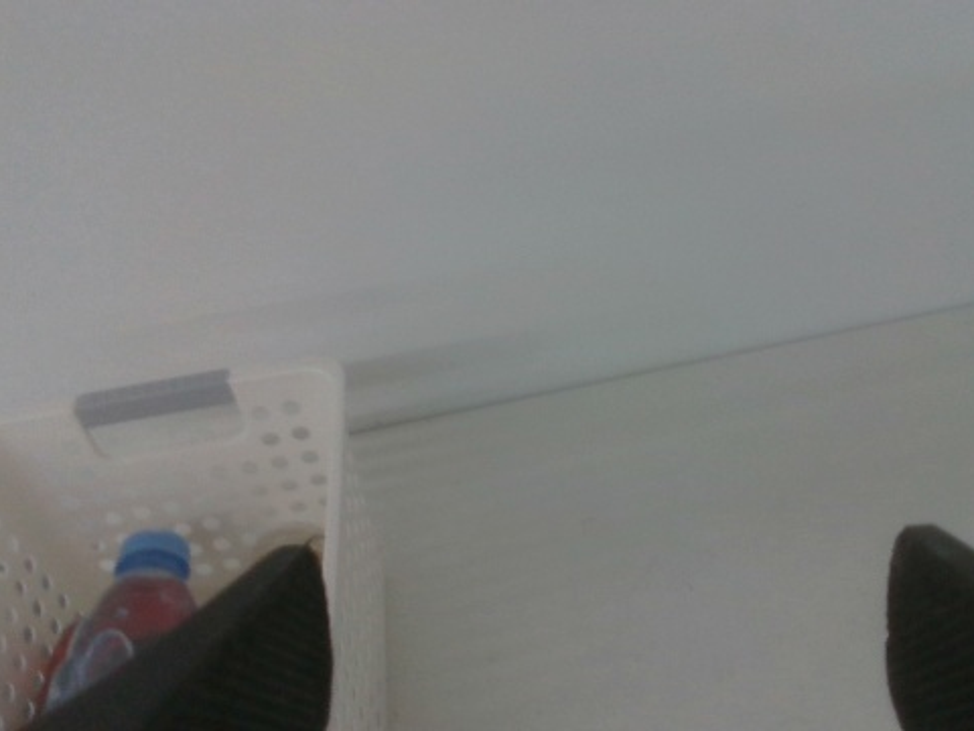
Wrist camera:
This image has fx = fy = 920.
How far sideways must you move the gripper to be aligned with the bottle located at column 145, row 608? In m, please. left: 0.203 meters
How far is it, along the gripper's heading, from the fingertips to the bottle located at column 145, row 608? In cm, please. 25.6 centimeters
